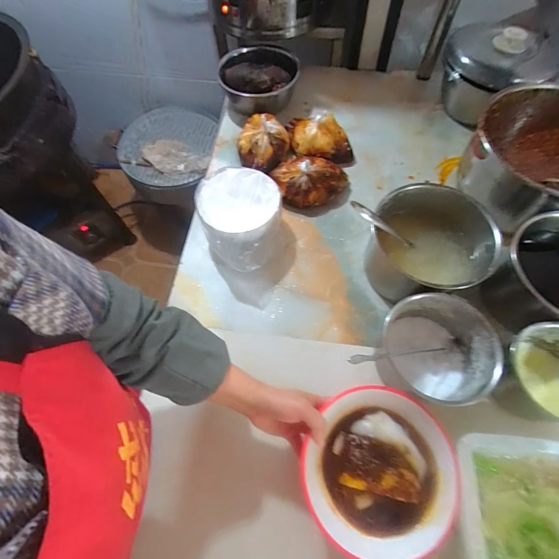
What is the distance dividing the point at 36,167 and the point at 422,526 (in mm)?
1485

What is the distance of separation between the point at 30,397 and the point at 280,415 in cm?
29.7

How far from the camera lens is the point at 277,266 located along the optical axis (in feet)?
2.074

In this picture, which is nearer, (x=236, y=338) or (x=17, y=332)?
(x=17, y=332)

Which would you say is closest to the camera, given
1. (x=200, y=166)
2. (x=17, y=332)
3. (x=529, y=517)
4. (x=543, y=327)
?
(x=17, y=332)

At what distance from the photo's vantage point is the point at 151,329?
0.379 meters

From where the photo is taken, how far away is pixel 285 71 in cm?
81.4

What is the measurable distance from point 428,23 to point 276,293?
3.736 feet

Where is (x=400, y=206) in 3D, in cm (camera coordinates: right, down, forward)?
(22.6, -13.7, 60.3)

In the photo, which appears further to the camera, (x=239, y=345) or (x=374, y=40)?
(x=374, y=40)

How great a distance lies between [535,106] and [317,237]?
0.514 metres

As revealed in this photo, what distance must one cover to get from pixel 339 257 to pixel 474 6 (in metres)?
0.726

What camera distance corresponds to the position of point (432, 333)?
55.8 centimetres

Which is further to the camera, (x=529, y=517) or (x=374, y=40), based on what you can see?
(x=374, y=40)

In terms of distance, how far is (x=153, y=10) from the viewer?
3.837 feet

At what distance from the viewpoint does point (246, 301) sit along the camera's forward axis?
2.010ft

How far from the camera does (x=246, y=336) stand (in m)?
0.586

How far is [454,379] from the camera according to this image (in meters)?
0.529

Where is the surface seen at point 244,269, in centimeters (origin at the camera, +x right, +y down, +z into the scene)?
(-6.4, -1.8, 58.7)

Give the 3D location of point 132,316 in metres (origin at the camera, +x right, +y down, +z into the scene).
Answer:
(-0.168, 0.042, 0.367)

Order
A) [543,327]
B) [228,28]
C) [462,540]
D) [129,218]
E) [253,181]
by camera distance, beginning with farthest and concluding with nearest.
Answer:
1. [129,218]
2. [228,28]
3. [253,181]
4. [543,327]
5. [462,540]

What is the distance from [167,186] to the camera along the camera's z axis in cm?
128.2

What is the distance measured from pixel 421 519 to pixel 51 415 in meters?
0.441
